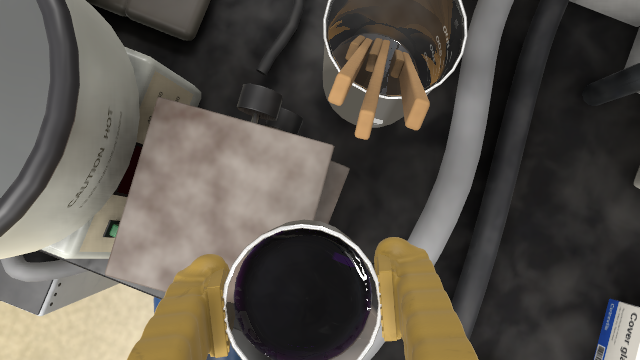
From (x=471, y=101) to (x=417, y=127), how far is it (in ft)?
0.741

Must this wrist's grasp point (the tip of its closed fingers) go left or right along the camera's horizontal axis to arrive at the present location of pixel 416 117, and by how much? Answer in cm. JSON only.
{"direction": "right", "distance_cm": 5.6}

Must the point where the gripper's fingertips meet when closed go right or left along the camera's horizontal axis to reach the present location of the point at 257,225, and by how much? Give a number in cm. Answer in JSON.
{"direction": "left", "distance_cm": 3.7}

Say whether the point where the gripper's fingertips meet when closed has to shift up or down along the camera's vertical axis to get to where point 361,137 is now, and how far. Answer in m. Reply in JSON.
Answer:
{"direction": "up", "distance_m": 0.077}

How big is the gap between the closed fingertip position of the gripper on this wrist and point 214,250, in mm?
111

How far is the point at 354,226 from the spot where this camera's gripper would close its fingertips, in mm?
242

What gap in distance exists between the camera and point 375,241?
46.4 centimetres

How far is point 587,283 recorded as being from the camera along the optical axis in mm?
464

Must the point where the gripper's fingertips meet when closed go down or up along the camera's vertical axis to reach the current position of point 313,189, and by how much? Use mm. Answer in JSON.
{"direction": "up", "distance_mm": 48}

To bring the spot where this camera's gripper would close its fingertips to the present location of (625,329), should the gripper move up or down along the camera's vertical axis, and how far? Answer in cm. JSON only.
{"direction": "down", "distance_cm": 9.1}

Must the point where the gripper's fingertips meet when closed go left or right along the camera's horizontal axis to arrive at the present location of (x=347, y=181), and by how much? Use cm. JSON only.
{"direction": "right", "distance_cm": 3.7}

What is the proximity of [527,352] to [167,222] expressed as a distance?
15.32 inches

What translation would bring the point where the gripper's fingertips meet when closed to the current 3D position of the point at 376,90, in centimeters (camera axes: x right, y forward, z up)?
(4.2, 3.5, 10.9)

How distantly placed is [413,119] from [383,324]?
3.90 inches

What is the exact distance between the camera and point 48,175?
0.844 ft

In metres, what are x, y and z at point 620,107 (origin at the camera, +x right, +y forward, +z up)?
(0.326, 0.474, 0.079)

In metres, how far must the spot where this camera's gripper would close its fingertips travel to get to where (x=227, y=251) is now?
0.105

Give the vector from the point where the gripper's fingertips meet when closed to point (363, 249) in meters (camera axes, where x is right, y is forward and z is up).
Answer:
(0.054, 0.237, -0.018)

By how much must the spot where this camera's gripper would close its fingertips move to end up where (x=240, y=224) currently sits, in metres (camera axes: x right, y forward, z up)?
(-0.049, 0.089, 0.023)

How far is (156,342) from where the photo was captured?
0.145 metres
